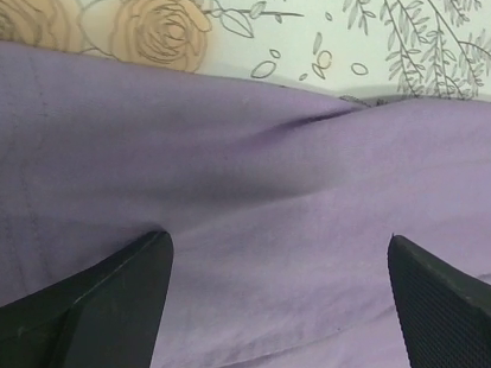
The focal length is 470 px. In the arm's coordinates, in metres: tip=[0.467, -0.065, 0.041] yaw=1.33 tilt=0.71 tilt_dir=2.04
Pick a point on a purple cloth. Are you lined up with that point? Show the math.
Purple cloth: at (50, 157)
Where the gripper would land if lowered vertically: (245, 218)
Gap right in the image ≈ -0.058 m
Gap up in the image ≈ 0.034 m
Image right, in the arm's axes = (cos(yaw), sin(yaw)) = (cos(1.33), sin(1.33)) = (0.238, 0.971)
Image up, in the arm's axes = (-sin(yaw), cos(yaw)) = (-0.971, 0.238)
Move = gap right · image right + gap up · image up = -0.058 · (0.238, 0.971) + 0.034 · (-0.971, 0.238) = (-0.047, -0.048) m
Goal = tip + move = (0.467, -0.065) + (-0.047, -0.048) = (0.420, -0.113) m
Distance to move = √((-0.047)² + (-0.048)²) = 0.067 m
Lined up (within 0.02 m)? 0.067 ≥ 0.02, so no
